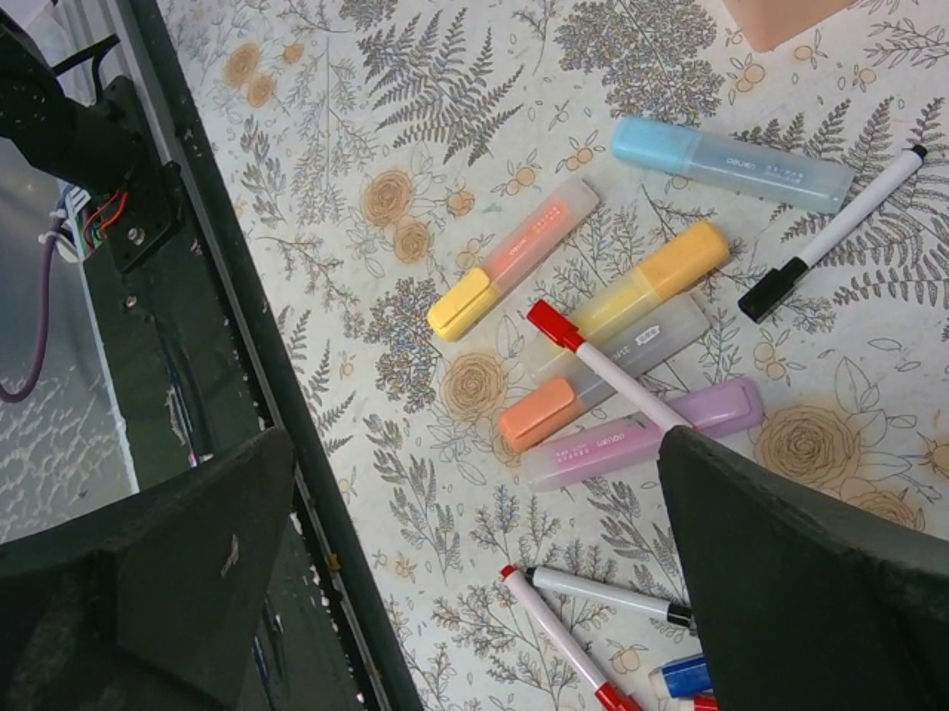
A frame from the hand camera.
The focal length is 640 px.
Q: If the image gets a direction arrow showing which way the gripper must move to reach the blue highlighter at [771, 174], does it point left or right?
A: Right.
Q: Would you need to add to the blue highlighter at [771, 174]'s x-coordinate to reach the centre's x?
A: No.
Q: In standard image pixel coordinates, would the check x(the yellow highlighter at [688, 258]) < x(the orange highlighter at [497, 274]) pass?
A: No.
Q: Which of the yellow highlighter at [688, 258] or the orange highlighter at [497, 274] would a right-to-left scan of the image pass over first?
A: The yellow highlighter.
